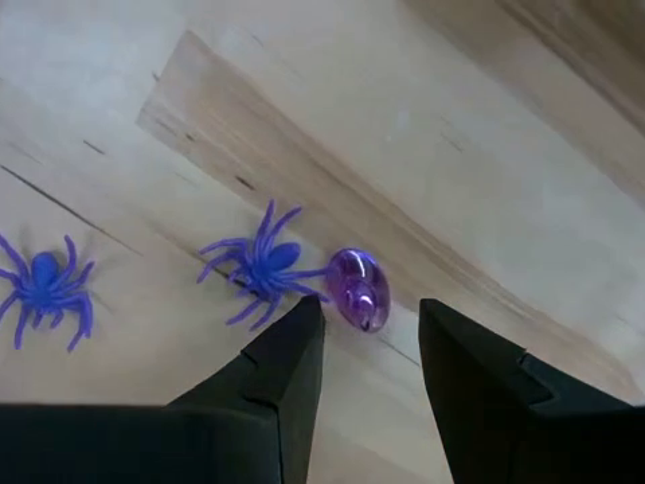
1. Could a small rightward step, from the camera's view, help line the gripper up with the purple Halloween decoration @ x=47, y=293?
no
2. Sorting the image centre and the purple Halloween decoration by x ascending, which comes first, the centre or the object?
the object
